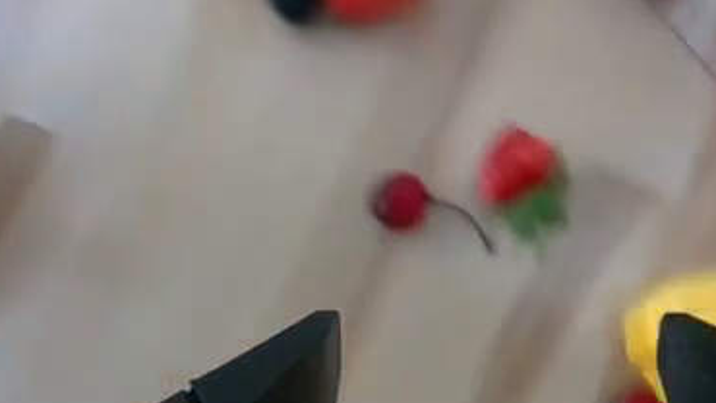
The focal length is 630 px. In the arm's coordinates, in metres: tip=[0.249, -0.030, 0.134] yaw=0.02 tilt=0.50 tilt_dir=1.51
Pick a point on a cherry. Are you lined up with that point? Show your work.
Cherry: at (399, 200)
Spot straight below the gripper: (458, 330)
Offset right in the picture ≈ -0.023 m
Offset up in the picture ≈ 0.047 m
Picture right, in the arm's axes = (cos(yaw), sin(yaw)) = (cos(0.02), sin(0.02)) = (1.000, 0.020)
Picture up, in the arm's axes = (-sin(yaw), cos(yaw)) = (-0.020, 1.000)
Move = offset right * picture right + offset up * picture up = -0.023 * (1.000, 0.020) + 0.047 * (-0.020, 1.000) = (-0.024, 0.047) m
New position = tip + move = (0.249, -0.030) + (-0.024, 0.047) = (0.225, 0.017) m
Length of the move = sqrt((-0.024)^2 + 0.047^2) = 0.053 m
Lined up (within 0.02 m)? 0.053 >= 0.02, so no
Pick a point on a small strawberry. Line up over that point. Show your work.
Small strawberry: at (519, 173)
Spot straight below the gripper: (458, 330)
Offset right in the picture ≈ 0.020 m
Offset up in the picture ≈ 0.056 m
Picture right, in the arm's axes = (cos(yaw), sin(yaw)) = (cos(0.02), sin(0.02)) = (1.000, 0.020)
Picture up, in the arm's axes = (-sin(yaw), cos(yaw)) = (-0.020, 1.000)
Move = offset right * picture right + offset up * picture up = 0.020 * (1.000, 0.020) + 0.056 * (-0.020, 1.000) = (0.019, 0.056) m
New position = tip + move = (0.249, -0.030) + (0.019, 0.056) = (0.268, 0.026) m
Length of the move = sqrt(0.019^2 + 0.056^2) = 0.059 m
Lined up before moving (within 0.02 m)? 0.059 >= 0.02, so no
